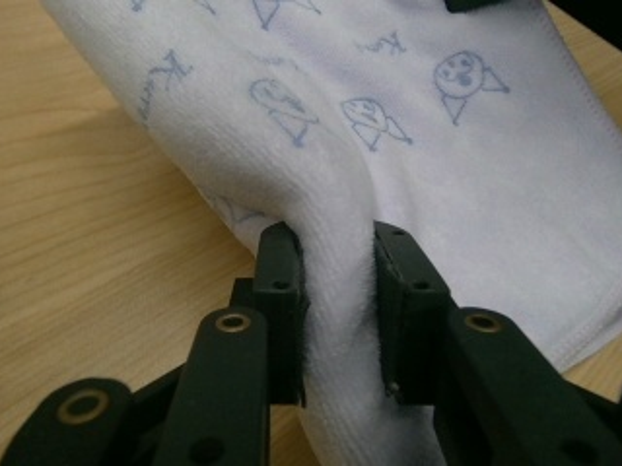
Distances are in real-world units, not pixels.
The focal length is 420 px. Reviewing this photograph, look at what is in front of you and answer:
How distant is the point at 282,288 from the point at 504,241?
0.110m

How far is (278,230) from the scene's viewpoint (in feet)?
0.319

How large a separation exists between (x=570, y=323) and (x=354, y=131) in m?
0.098

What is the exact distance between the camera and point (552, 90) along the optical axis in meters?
0.183

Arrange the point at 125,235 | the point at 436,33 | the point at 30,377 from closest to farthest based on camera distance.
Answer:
the point at 30,377, the point at 125,235, the point at 436,33

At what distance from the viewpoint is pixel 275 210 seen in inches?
3.83

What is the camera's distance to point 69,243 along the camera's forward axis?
0.139 m

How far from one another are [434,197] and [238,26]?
87 mm

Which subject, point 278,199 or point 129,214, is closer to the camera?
point 278,199

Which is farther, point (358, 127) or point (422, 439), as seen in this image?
point (358, 127)

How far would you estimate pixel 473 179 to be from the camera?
0.542 feet

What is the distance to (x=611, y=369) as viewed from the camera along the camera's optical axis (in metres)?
0.166

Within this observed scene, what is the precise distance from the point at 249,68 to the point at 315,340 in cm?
6.2

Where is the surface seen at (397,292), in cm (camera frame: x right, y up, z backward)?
(1.6, -1.1, -8.0)

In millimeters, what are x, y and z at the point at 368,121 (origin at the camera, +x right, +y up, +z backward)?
(19, 38, -146)

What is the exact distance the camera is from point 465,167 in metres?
0.166

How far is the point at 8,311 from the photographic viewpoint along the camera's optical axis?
0.123 meters

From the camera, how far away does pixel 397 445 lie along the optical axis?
0.283ft

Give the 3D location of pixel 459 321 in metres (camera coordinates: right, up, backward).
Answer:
(0.024, -0.014, -0.070)

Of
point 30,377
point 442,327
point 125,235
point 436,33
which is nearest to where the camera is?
point 442,327

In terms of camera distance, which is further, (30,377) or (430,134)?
(430,134)

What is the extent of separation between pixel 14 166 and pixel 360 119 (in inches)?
5.01

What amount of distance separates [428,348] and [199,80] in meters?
0.071
